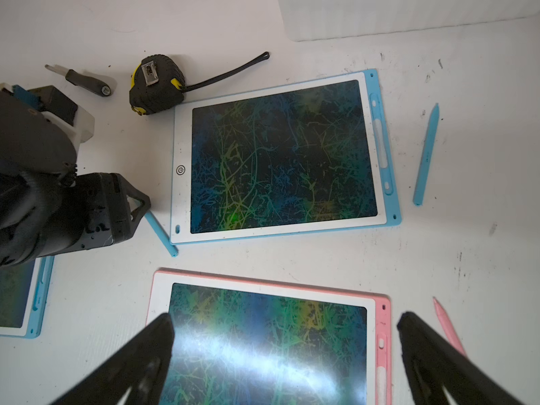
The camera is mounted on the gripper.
**If I'm looking through this camera, how far away is the point at (x=282, y=286)? In cm, please.**
~26.0 centimetres.

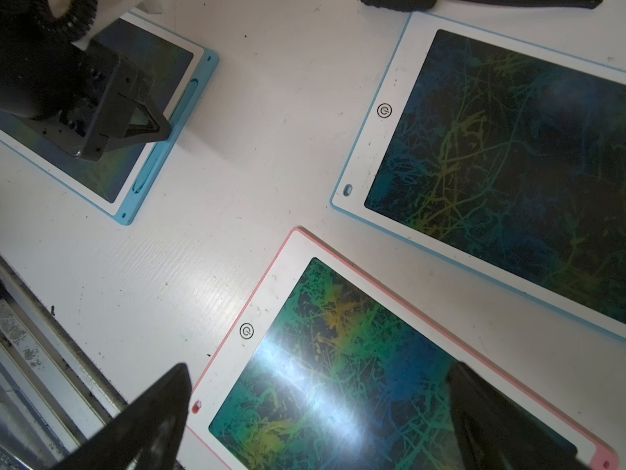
**If I'm looking through this camera, how far away is the point at (x=49, y=402)? In cm, please.**
~24.7 centimetres.

